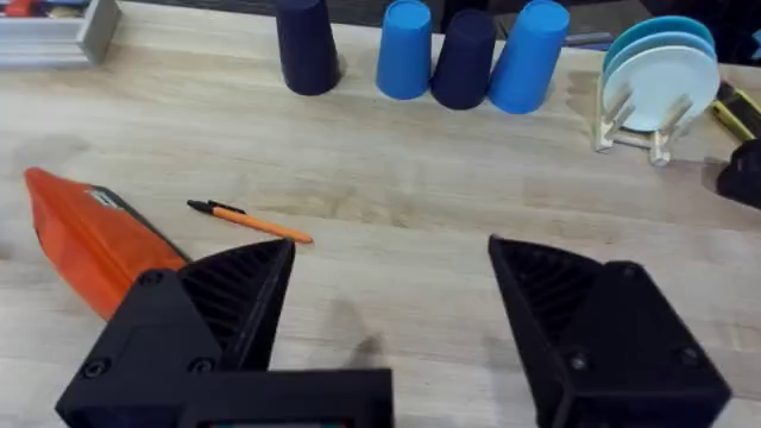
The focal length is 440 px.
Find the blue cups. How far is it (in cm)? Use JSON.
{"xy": [464, 54], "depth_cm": 49.6}
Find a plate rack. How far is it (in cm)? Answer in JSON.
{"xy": [661, 145], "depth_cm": 52.3}
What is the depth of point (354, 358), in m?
0.418
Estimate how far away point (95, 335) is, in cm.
42.1
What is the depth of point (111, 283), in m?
0.358
